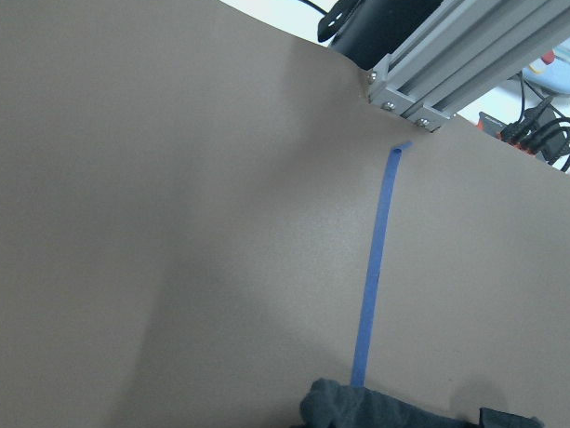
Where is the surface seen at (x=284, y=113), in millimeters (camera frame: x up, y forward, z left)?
(72, 311, 1)

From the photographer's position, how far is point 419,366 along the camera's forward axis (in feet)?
0.971

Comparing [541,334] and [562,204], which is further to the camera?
[562,204]

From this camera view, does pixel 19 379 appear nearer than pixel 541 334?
Yes

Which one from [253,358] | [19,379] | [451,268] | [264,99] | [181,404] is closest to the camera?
[19,379]

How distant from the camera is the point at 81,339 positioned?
0.224 metres

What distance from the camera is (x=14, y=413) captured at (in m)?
0.205

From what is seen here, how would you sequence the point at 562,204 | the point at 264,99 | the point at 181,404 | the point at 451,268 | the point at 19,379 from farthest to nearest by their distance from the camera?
1. the point at 562,204
2. the point at 451,268
3. the point at 264,99
4. the point at 181,404
5. the point at 19,379

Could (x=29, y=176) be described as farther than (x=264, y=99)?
No

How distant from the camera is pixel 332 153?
0.317m

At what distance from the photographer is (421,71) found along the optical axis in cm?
29.9

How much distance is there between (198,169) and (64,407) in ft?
0.491

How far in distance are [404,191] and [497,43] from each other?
11.7 centimetres

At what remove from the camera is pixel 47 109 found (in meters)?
0.251

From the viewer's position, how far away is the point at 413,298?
309 millimetres

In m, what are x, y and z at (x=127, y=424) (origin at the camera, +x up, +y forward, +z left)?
(-0.108, 0.220, 0.081)

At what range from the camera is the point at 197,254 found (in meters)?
0.260

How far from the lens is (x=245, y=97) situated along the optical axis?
30.3cm

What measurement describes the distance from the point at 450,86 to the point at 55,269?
0.276 m

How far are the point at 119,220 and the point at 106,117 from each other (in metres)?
0.065

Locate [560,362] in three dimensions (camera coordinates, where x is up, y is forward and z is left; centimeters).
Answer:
(-12.0, 34.6, -22.2)

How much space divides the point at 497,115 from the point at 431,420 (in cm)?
40.2

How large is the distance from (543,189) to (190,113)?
0.321 m
